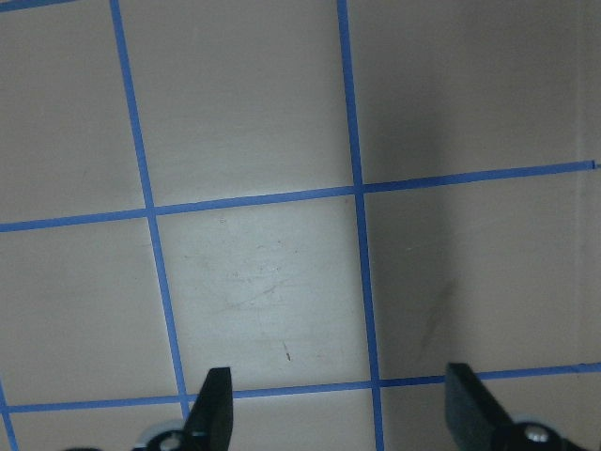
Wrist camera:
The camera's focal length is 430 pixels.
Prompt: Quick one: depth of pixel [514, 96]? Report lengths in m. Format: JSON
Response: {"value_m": 0.460}

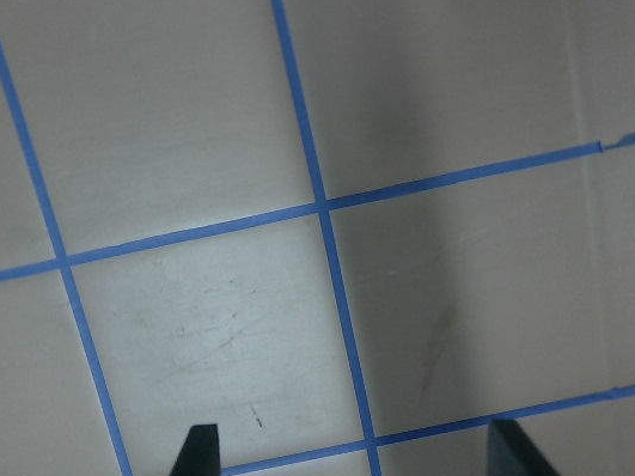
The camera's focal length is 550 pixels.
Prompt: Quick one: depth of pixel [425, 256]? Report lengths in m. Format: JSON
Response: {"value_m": 0.510}

